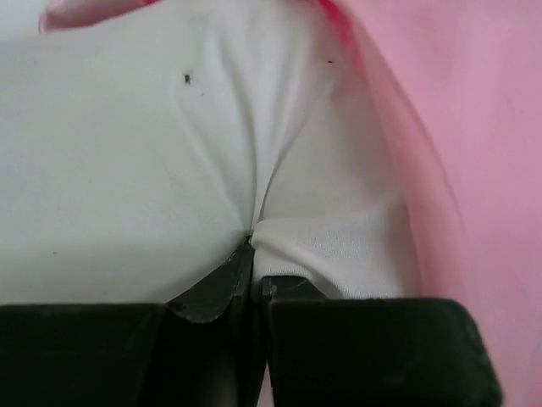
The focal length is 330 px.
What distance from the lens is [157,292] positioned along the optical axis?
6.29 inches

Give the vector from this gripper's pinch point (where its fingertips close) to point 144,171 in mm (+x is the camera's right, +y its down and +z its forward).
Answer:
(-64, -35, 27)

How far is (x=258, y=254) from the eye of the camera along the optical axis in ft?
0.396

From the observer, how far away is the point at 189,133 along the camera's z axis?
185 millimetres

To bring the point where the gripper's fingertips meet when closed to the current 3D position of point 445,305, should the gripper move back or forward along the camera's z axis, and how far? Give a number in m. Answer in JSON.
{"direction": "back", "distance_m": 0.116}

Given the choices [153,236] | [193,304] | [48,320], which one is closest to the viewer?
[48,320]

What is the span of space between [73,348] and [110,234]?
0.145 metres

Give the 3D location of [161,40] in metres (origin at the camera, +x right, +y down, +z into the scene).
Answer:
(-0.073, -0.107, 0.212)

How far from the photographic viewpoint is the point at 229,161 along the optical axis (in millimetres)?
179

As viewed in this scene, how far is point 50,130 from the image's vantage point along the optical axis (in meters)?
0.188

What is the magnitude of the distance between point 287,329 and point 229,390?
0.165 feet

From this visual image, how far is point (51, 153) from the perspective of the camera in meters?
0.182

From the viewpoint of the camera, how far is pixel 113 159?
0.591ft

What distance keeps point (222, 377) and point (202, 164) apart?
129mm

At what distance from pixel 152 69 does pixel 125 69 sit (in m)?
0.017

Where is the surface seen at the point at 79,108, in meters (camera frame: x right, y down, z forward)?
(-0.116, -0.058, 0.194)

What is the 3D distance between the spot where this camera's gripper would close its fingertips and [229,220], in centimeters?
2.5

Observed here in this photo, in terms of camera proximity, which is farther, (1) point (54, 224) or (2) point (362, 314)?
(1) point (54, 224)

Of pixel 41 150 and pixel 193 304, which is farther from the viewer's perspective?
pixel 41 150

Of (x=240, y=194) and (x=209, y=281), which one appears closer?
(x=209, y=281)

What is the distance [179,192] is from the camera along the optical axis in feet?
0.559

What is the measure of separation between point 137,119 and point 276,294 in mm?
152

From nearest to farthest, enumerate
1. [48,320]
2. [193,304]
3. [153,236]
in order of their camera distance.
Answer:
[48,320] → [193,304] → [153,236]

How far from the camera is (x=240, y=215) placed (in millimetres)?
167

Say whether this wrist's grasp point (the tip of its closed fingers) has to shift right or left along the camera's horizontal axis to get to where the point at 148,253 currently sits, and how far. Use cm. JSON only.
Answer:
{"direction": "left", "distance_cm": 5.5}

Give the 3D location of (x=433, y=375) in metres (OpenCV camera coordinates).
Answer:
(0.014, 0.015, 0.029)

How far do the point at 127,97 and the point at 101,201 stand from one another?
0.223 feet
